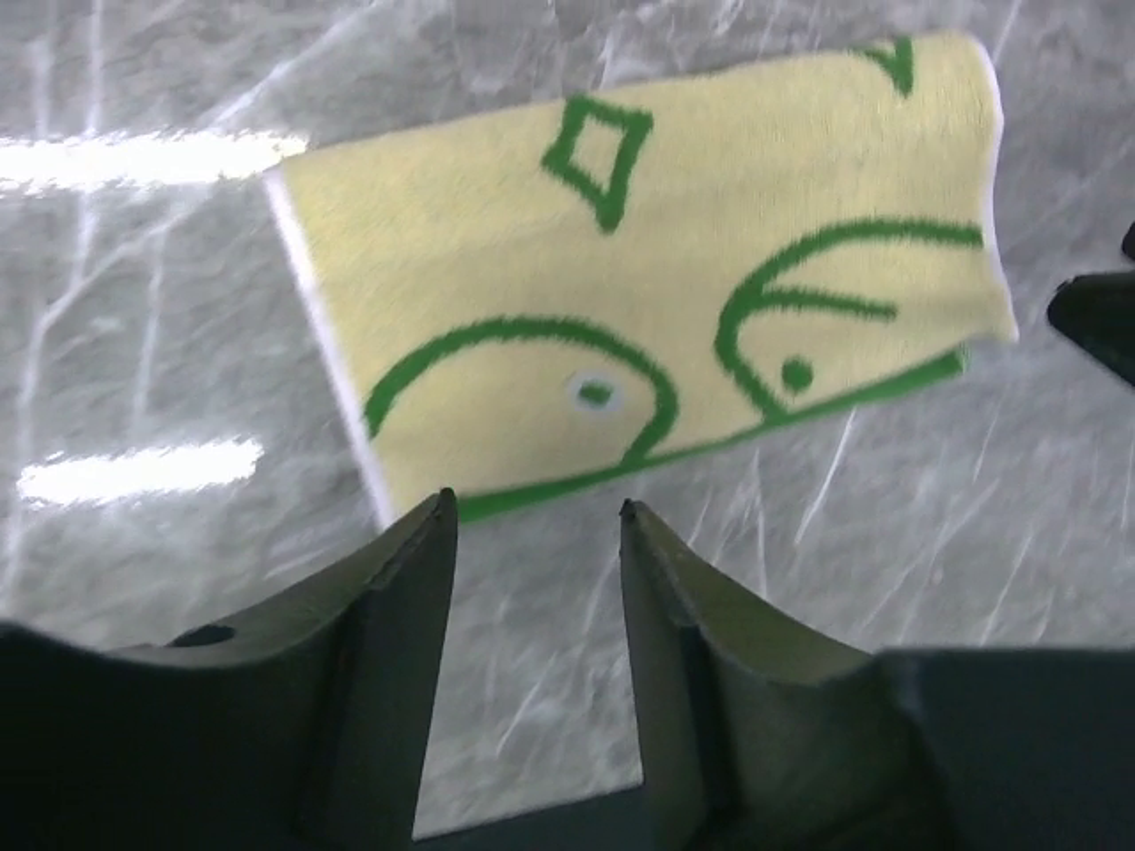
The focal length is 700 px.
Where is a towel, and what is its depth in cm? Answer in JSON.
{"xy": [580, 291], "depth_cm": 23.0}
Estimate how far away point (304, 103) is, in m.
0.21
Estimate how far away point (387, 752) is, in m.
0.09
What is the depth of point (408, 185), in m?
0.21
